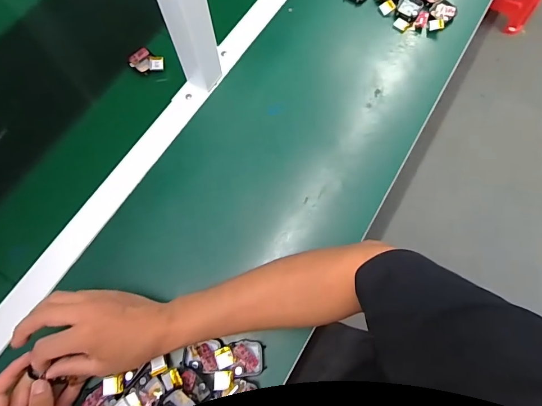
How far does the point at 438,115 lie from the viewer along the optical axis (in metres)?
1.251

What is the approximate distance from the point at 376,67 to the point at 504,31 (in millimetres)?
1178

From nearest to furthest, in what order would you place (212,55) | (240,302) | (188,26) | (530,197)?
(240,302) < (188,26) < (212,55) < (530,197)

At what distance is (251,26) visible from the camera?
582 mm

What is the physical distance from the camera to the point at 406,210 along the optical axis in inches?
48.20

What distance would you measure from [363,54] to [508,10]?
1194 millimetres

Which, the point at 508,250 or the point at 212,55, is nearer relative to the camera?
the point at 212,55

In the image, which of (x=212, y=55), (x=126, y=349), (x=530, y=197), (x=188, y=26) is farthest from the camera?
(x=530, y=197)

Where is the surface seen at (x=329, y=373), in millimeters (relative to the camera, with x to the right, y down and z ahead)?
(92, 265, 553)

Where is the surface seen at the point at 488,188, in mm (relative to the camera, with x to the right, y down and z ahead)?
(706, -46, 1122)

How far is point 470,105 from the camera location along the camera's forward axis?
143.3 cm

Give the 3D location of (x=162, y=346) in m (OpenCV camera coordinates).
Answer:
(-0.113, 0.152, 0.386)

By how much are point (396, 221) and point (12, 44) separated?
111.4cm

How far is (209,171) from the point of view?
1.838 feet

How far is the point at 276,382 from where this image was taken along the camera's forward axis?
417 millimetres

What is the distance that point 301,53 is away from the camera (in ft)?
1.921

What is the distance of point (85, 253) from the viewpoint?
0.471m

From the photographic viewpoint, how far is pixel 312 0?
0.597m

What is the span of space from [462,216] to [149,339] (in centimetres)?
110.3

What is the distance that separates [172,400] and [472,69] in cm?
157.8

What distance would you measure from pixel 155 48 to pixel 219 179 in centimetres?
22.1

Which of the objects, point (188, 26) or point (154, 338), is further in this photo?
point (188, 26)
